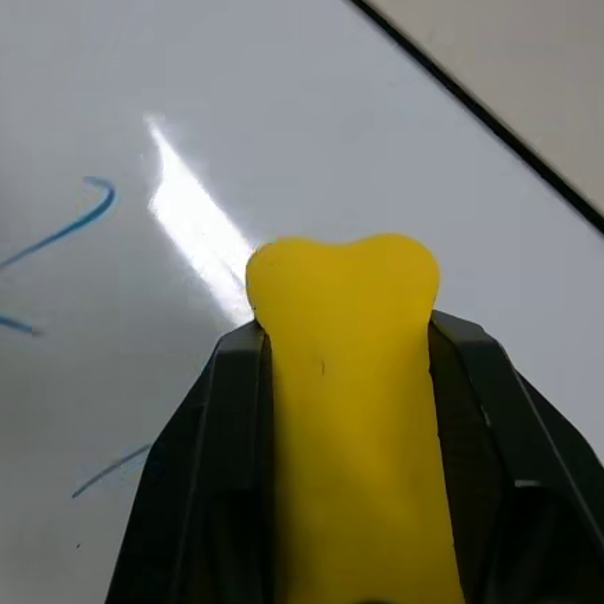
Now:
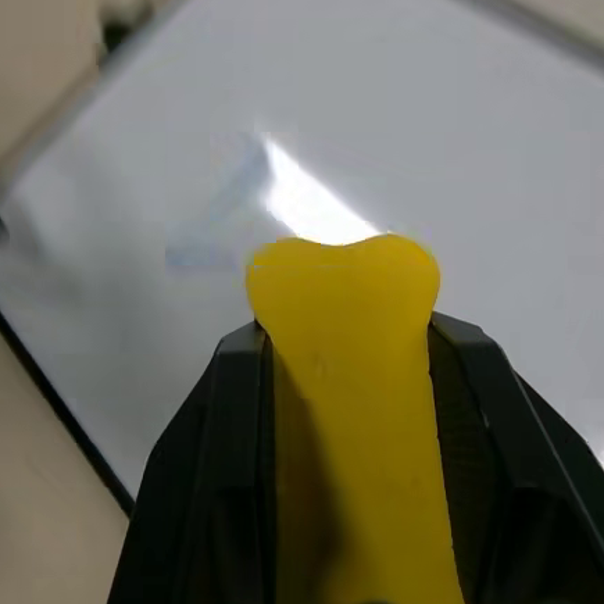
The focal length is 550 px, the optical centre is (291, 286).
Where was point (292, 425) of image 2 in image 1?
moved
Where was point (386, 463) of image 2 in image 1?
moved
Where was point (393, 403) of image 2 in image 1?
moved
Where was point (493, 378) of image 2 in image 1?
on the gripper
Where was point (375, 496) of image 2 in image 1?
moved
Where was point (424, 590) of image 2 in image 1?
moved
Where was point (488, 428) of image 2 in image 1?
on the gripper
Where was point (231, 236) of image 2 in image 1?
[41, 288]
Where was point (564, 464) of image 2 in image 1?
on the gripper
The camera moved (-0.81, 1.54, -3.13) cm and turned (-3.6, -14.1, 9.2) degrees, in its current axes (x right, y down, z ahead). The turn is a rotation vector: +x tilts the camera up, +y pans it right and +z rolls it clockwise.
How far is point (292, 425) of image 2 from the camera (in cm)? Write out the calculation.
Match in image 1: it moved, so can't triangulate
Depth ≈ 8.6 cm
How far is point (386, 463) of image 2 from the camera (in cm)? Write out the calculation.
Match in image 1: it moved, so can't triangulate
Depth ≈ 8.4 cm
